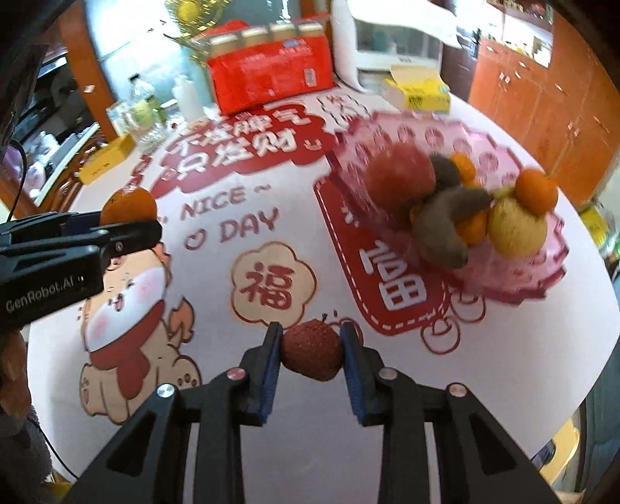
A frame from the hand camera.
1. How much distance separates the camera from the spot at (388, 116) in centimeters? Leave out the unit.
24.6
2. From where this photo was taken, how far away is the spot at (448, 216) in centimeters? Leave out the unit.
15.3
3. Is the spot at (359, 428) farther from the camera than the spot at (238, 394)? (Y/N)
Y
